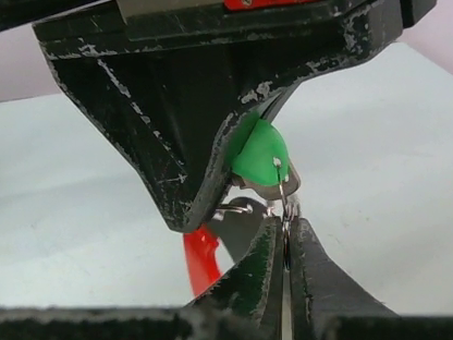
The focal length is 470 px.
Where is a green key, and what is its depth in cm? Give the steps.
Pixel: (264, 153)
Edge pixels: (252, 181), (280, 134)
Size in the image = √((280 − 252)² + (181 − 134)²) = 55 px
Actual size ≈ 1.7 cm
Depth = focal length × actual size ÷ size in the image = 470 × 1.7 ÷ 55 = 14.5 cm
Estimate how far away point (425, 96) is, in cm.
72.1
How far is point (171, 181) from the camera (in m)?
0.157
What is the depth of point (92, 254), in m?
0.425
